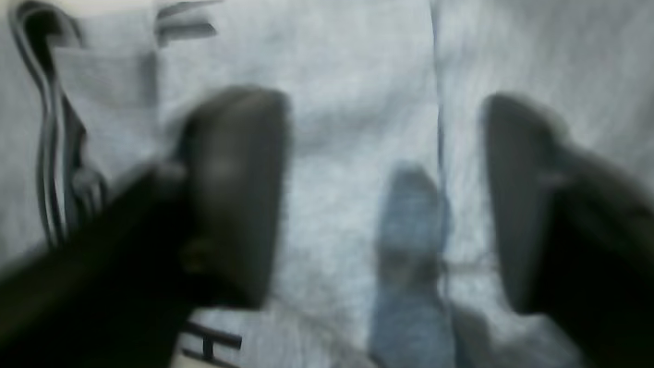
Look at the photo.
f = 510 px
Can you measure pixel (387,331) to pixel (125,79) (centimeters)? A rough figure will do. Use a full sentence.
Answer: The estimated distance from pixel (125,79) to pixel (387,331) is 16 cm.
Tell me the distance between pixel (28,130) and pixel (435,15). I need it in centimeters. A rough figure will do. Use a full sentence.
Answer: The distance from pixel (28,130) to pixel (435,15) is 21 cm.
Is it more than 37 cm from the camera to pixel (369,32)?
Answer: No
I'd like the distance from the camera to pixel (125,79). I need it in centimeters. A rough figure will do. Use a full sentence.
Answer: Measured from the camera, pixel (125,79) is 24 cm away.
I want to know how far pixel (492,352) is from the camera. I need it in centimeters. A rough figure will do. Use a full sentence.
Answer: The camera sees pixel (492,352) at a depth of 18 cm.
What distance separates pixel (435,15) from the camera (centimeters)? A rough figure will do. Use a full sentence.
Answer: Pixel (435,15) lies at roughly 18 cm from the camera.
What's the camera depth reading for pixel (28,130) (centimeters)? A rough figure will do. Use a full sentence.
Answer: The depth at pixel (28,130) is 27 cm.
